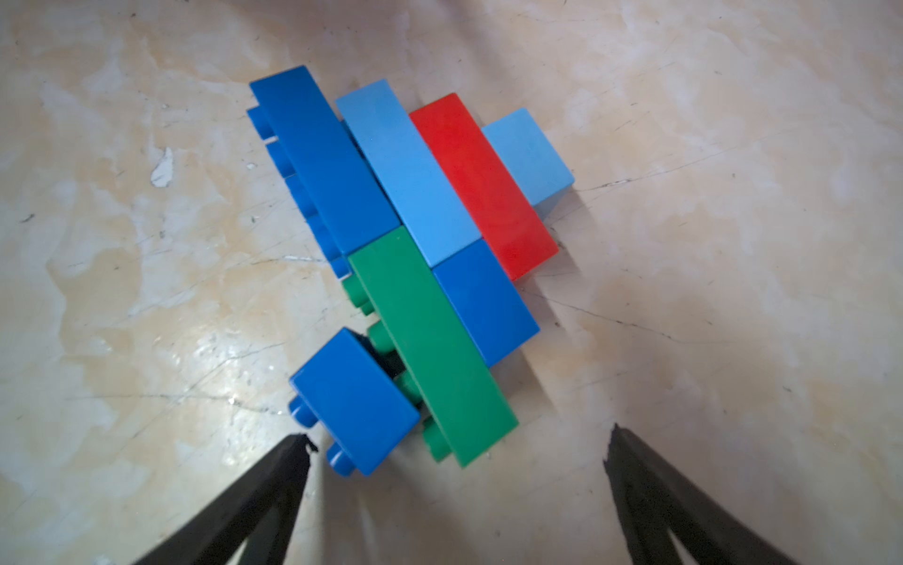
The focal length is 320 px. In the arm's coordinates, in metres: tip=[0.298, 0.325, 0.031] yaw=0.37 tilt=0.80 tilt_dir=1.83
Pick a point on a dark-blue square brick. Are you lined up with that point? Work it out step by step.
Dark-blue square brick: at (484, 303)
Spot straight below the gripper: (456, 458)
Offset right in the picture ≈ 0.006 m
Offset up in the picture ≈ 0.041 m
Picture right, in the arm's axes = (cos(yaw), sin(yaw)) = (cos(0.37), sin(0.37)) = (0.932, 0.362)
Picture up, in the arm's axes = (-sin(yaw), cos(yaw)) = (-0.362, 0.932)
Move = offset right × picture right + offset up × picture up = 0.006 × (0.932, 0.362) + 0.041 × (-0.362, 0.932) = (-0.009, 0.040) m
Target = tip + move = (0.298, 0.325) + (-0.009, 0.040) = (0.289, 0.365) m
Length of the move = √((-0.009)² + 0.040²) = 0.041 m
Lined up (within 0.02 m)? 0.041 ≥ 0.02, so no
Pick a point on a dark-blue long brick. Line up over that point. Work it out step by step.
Dark-blue long brick: at (322, 161)
Spot straight below the gripper: (456, 458)
Offset right in the picture ≈ -0.046 m
Offset up in the picture ≈ 0.082 m
Picture right, in the arm's axes = (cos(yaw), sin(yaw)) = (cos(0.37), sin(0.37)) = (0.932, 0.362)
Picture up, in the arm's axes = (-sin(yaw), cos(yaw)) = (-0.362, 0.932)
Move = offset right × picture right + offset up × picture up = -0.046 × (0.932, 0.362) + 0.082 × (-0.362, 0.932) = (-0.073, 0.060) m
Target = tip + move = (0.298, 0.325) + (-0.073, 0.060) = (0.225, 0.385) m
Length of the move = √((-0.073)² + 0.060²) = 0.094 m
Lined up to begin with (within 0.02 m)? 0.094 ≥ 0.02, so no
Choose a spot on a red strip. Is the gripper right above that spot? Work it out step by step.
Red strip: at (481, 185)
Spot straight below the gripper: (456, 458)
Offset right in the picture ≈ 0.006 m
Offset up in the picture ≈ 0.078 m
Picture right, in the arm's axes = (cos(yaw), sin(yaw)) = (cos(0.37), sin(0.37)) = (0.932, 0.362)
Picture up, in the arm's axes = (-sin(yaw), cos(yaw)) = (-0.362, 0.932)
Move = offset right × picture right + offset up × picture up = 0.006 × (0.932, 0.362) + 0.078 × (-0.362, 0.932) = (-0.023, 0.075) m
Target = tip + move = (0.298, 0.325) + (-0.023, 0.075) = (0.275, 0.400) m
Length of the move = √((-0.023)² + 0.075²) = 0.078 m
Lined up (within 0.02 m)? 0.078 ≥ 0.02, so no
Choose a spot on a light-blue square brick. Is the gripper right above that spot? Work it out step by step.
Light-blue square brick: at (530, 157)
Spot straight below the gripper: (456, 458)
Offset right in the picture ≈ 0.023 m
Offset up in the picture ≈ 0.091 m
Picture right, in the arm's axes = (cos(yaw), sin(yaw)) = (cos(0.37), sin(0.37)) = (0.932, 0.362)
Picture up, in the arm's axes = (-sin(yaw), cos(yaw)) = (-0.362, 0.932)
Move = offset right × picture right + offset up × picture up = 0.023 × (0.932, 0.362) + 0.091 × (-0.362, 0.932) = (-0.012, 0.093) m
Target = tip + move = (0.298, 0.325) + (-0.012, 0.093) = (0.286, 0.418) m
Length of the move = √((-0.012)² + 0.093²) = 0.094 m
Lined up (within 0.02 m)? 0.094 ≥ 0.02, so no
